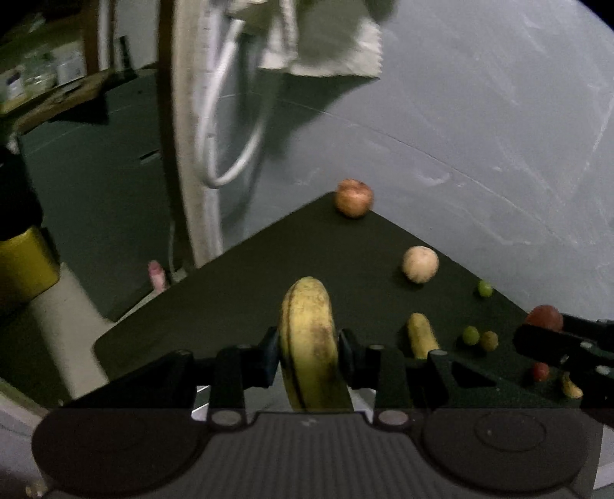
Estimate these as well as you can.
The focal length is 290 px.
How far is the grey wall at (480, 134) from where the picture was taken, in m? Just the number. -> 0.311
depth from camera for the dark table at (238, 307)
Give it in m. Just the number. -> 0.318
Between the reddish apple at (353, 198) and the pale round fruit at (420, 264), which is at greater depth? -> reddish apple
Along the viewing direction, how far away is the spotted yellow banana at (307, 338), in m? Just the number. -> 0.138
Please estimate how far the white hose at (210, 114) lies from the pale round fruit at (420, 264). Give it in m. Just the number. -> 0.362
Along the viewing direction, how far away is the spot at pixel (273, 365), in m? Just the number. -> 0.116
